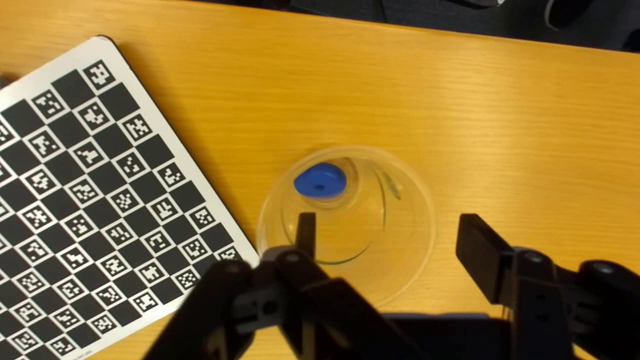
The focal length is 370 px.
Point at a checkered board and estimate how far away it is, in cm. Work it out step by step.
Position in the image: (118, 228)
Edge pixels: (4, 88), (140, 328)
Size in the image = √((140 - 4)² + (328 - 88)²) = 276 px
Actual size ≈ 20.3 cm
Depth = focal length × actual size / size in the image = 370 × 20.3 / 276 = 27.2 cm
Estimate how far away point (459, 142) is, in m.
0.295
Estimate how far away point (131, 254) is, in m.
0.285
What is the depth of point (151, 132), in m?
0.258
